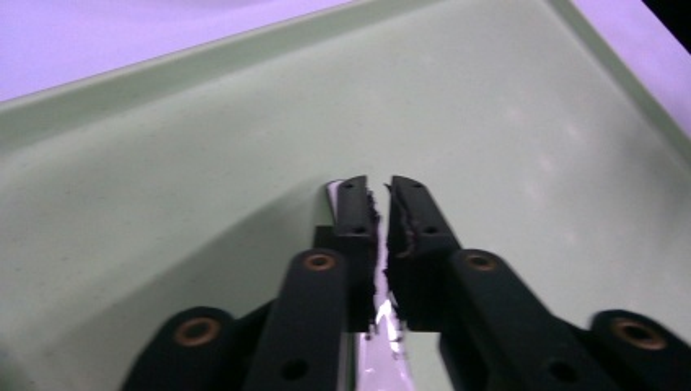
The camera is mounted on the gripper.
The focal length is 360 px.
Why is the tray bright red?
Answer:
It isn't red; it's a pale grey-green.
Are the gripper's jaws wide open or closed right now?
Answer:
They are nearly closed, with only a narrow gap between the tips.
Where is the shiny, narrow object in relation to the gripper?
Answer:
It is beneath the gripper's fingers, partly hidden by them.
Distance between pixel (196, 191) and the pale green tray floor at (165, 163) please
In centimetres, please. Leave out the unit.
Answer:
1.3
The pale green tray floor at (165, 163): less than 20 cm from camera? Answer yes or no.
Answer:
Yes
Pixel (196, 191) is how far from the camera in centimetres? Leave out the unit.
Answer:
11.4
